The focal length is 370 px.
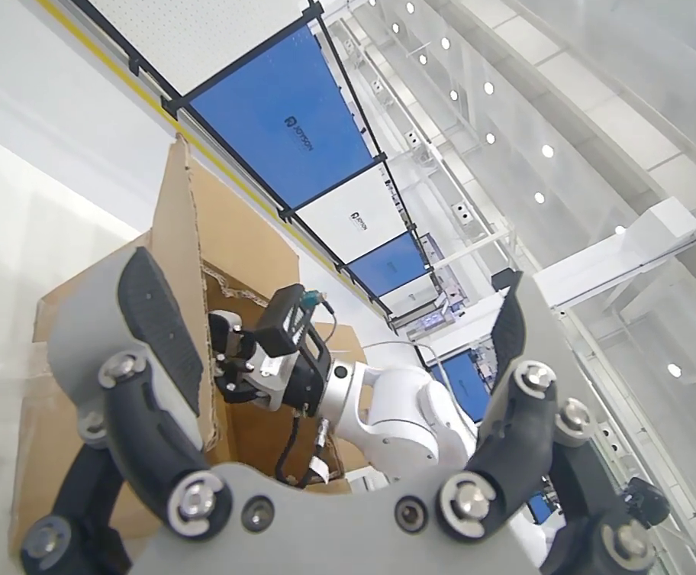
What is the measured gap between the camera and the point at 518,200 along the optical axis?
9168mm

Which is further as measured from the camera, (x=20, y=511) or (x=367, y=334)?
(x=367, y=334)

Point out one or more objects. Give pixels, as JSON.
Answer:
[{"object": "box", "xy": [174, 219]}]

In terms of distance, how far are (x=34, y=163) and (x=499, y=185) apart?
9.890 meters

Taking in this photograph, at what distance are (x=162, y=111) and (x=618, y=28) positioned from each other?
907.3cm

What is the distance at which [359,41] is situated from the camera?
9408mm

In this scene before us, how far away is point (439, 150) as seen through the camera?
978.6 centimetres

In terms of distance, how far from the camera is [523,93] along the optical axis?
8280 millimetres

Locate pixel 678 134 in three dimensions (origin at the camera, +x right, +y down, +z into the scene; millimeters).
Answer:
(6180, -2821, 6389)

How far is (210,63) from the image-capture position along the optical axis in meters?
2.062

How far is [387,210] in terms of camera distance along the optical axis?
12.880ft

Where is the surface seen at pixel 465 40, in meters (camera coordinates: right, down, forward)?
(3.062, -6.379, 8.895)

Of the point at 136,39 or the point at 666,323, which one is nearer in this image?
the point at 136,39

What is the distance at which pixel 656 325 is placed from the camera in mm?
7682

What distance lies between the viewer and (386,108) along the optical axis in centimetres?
945.5

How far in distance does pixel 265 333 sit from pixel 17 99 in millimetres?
1582

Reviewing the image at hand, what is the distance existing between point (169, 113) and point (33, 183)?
7.123ft

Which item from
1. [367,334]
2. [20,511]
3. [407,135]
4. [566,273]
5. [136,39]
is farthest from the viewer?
[407,135]
